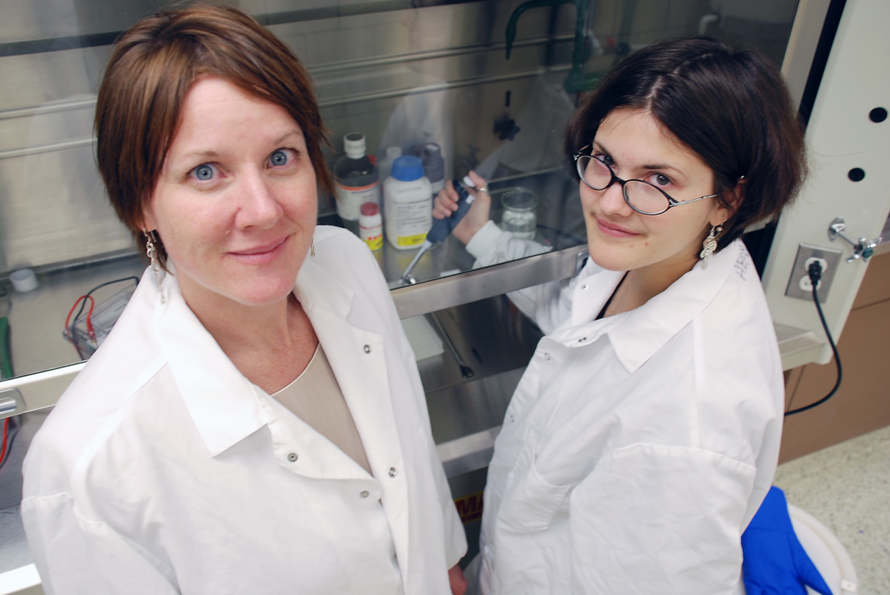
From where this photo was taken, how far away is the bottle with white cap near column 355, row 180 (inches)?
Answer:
approx. 49.7 inches
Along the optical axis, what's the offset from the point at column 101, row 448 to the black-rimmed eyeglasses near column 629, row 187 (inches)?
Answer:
approx. 5.5 inches
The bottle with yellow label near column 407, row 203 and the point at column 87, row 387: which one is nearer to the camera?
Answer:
the point at column 87, row 387
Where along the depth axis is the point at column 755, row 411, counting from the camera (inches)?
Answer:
approx. 36.2 inches
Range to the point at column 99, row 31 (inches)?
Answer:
approx. 40.1 inches
